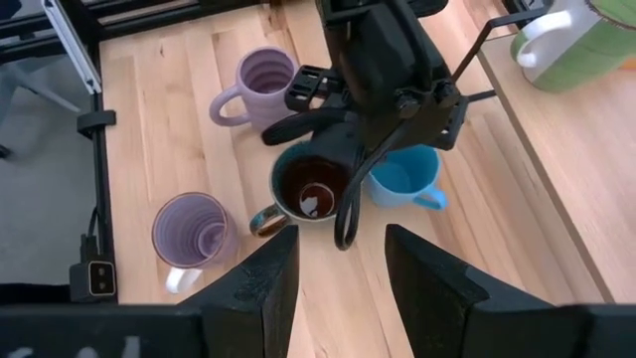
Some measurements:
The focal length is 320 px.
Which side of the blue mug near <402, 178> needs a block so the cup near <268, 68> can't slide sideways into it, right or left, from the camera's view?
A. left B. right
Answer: A
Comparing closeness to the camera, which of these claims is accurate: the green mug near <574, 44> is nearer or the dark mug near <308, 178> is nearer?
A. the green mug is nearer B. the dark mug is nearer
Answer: A
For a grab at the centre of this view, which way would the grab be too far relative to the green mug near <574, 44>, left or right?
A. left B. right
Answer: A
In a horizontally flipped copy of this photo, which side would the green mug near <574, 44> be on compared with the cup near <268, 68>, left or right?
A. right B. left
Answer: B
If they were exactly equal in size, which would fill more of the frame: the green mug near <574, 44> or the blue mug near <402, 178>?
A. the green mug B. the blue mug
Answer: A
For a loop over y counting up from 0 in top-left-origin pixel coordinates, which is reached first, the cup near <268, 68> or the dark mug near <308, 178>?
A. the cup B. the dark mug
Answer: A
